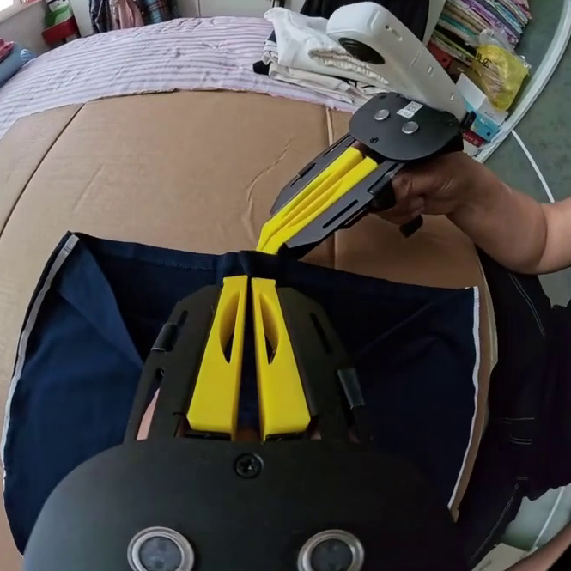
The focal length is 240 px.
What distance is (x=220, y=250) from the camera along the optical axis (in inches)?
14.60

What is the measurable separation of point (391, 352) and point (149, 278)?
1.295 ft

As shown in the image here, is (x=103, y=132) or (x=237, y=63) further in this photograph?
(x=237, y=63)

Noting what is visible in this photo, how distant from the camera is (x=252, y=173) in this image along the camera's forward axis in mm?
433

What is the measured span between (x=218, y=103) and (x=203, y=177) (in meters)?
0.275

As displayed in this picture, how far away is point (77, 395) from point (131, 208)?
337 millimetres

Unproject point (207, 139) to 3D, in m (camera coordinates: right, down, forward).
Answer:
(-0.158, -0.317, 0.447)

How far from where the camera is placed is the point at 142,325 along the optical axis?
12.11 inches

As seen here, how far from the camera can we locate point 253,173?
1.420 ft

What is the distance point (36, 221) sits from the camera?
320mm

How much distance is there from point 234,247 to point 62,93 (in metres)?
1.060

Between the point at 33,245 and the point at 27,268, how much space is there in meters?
0.053

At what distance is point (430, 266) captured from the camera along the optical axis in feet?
1.453

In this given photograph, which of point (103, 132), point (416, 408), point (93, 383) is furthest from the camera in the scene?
point (103, 132)

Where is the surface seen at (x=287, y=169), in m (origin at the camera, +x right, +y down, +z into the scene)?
(0.009, -0.228, 0.449)

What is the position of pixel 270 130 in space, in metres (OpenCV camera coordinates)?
(-0.021, -0.352, 0.484)

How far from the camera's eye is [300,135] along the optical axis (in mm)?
494

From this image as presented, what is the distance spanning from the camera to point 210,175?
16.38 inches

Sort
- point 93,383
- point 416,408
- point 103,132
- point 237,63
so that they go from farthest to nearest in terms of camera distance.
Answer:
point 237,63 → point 103,132 → point 416,408 → point 93,383

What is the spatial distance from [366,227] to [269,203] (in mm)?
185

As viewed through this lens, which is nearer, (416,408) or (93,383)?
(93,383)

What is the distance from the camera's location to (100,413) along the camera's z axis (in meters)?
0.254
